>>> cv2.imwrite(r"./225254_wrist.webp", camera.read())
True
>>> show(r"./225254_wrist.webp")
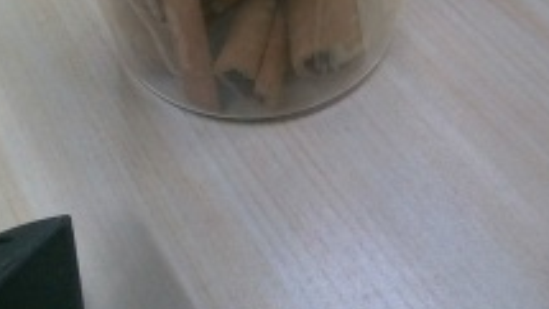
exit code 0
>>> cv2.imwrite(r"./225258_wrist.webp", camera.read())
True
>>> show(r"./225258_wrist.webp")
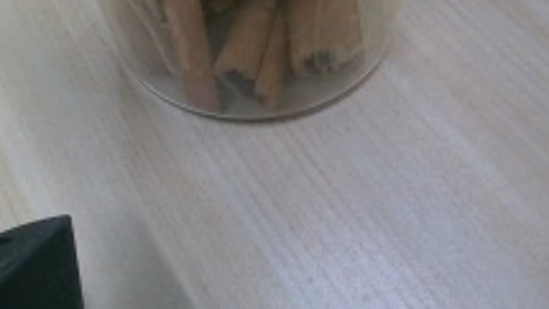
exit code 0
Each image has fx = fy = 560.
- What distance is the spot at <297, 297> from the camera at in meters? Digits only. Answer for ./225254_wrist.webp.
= 0.097
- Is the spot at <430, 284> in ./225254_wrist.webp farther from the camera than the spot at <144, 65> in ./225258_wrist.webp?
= No.
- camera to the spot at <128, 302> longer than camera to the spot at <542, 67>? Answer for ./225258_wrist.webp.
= No.
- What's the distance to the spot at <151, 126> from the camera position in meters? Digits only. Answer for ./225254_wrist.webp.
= 0.118
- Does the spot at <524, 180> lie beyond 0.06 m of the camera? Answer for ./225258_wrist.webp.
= Yes.
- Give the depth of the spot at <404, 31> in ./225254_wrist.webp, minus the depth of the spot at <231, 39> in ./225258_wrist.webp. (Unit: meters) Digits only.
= 0.025
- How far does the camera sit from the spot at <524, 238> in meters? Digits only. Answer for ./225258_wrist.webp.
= 0.101
